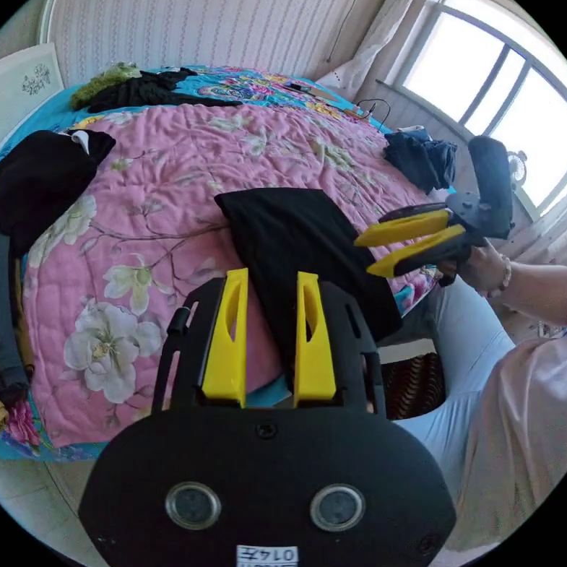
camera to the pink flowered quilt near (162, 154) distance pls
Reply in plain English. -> That's 46.7 centimeters.
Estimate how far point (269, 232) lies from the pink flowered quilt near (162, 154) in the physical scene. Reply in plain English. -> Approximately 43.5 centimeters.
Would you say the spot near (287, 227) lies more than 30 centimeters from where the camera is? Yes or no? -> Yes.
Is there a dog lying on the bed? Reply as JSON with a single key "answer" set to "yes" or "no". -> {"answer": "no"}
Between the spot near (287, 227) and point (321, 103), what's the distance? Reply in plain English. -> I'd say 164.1 centimeters.
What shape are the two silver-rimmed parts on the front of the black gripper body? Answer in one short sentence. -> They are round.
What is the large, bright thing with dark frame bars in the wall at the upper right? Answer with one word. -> Window
